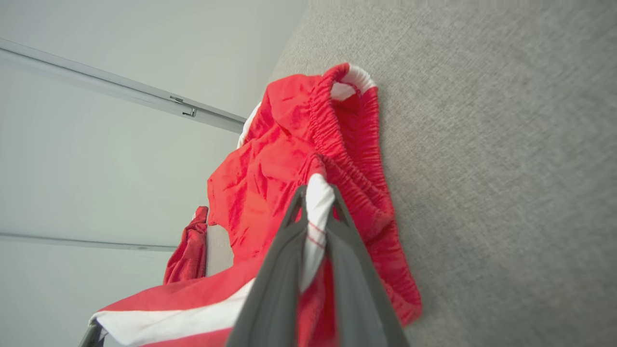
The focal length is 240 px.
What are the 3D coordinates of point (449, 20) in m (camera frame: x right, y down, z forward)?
(0.070, -0.076, 0.117)

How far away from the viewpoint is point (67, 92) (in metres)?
0.573

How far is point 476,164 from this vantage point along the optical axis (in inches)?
3.94

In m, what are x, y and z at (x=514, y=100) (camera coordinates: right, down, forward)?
(0.080, -0.028, 0.092)

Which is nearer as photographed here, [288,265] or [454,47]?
[288,265]

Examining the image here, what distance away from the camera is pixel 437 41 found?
0.121m

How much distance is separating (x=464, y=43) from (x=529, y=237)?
0.088 m

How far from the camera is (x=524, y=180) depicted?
8.7 cm

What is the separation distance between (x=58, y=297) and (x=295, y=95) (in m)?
1.370

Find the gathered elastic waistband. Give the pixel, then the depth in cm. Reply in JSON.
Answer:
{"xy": [337, 144], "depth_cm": 12.7}

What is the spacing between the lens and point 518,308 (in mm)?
85

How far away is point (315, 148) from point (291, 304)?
0.093m

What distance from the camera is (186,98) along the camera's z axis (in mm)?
670

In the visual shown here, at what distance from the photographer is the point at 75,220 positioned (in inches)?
36.26

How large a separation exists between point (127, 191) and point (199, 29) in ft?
2.288

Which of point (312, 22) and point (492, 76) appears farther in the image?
point (312, 22)

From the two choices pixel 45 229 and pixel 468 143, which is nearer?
pixel 468 143

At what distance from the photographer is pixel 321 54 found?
215 millimetres
